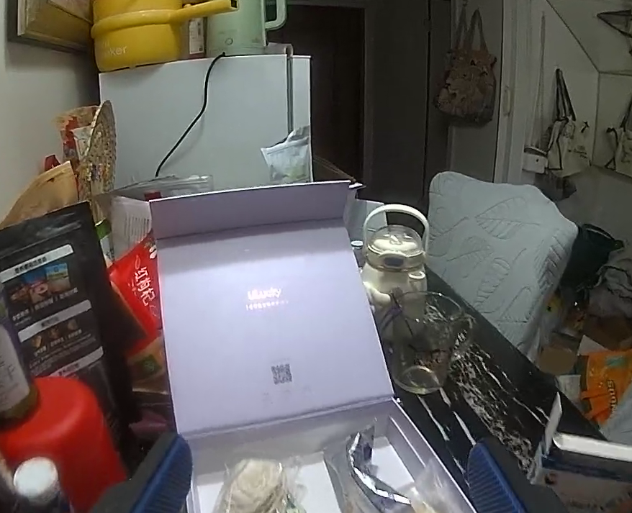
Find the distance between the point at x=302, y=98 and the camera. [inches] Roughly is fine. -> It's about 41 in away.
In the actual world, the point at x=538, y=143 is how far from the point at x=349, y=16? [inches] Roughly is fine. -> Looks like 96 in.
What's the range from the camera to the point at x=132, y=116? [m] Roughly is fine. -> About 0.96 m.
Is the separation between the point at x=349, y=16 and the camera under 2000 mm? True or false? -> False
